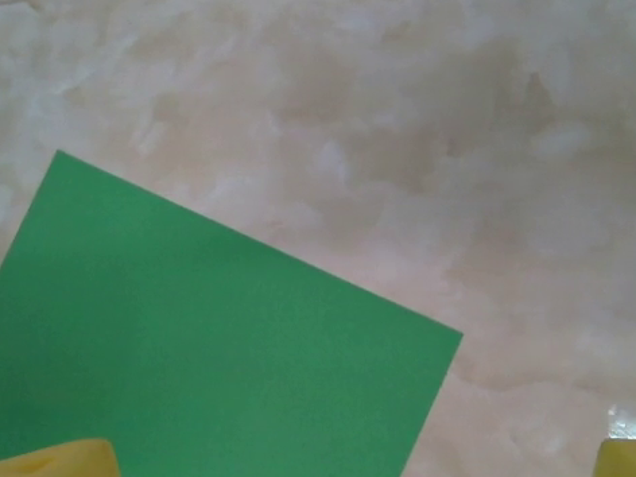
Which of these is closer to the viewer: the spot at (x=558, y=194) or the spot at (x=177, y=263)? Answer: The spot at (x=558, y=194).
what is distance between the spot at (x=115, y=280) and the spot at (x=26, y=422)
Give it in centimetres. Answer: About 6.5 cm.
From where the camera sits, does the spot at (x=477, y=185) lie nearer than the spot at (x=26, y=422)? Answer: Yes.
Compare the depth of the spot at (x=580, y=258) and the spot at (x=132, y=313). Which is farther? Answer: The spot at (x=132, y=313).
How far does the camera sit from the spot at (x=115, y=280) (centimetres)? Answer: About 21.1 cm.
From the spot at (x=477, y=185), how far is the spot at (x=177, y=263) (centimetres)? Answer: About 11.4 cm.
